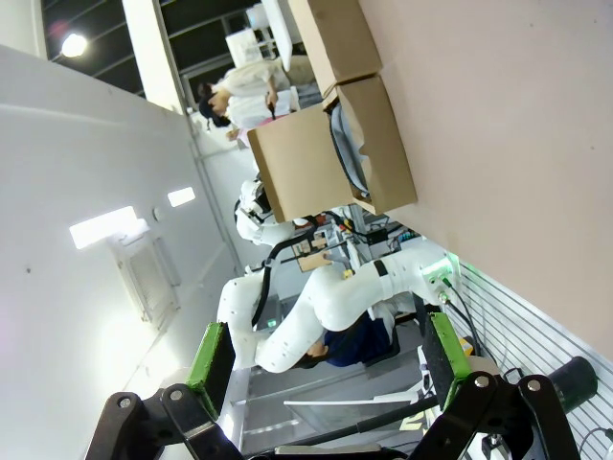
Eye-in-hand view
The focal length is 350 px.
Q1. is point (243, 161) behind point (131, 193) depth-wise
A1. yes

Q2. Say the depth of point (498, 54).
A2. approx. 0.25 metres

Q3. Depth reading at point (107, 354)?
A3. approx. 2.07 metres

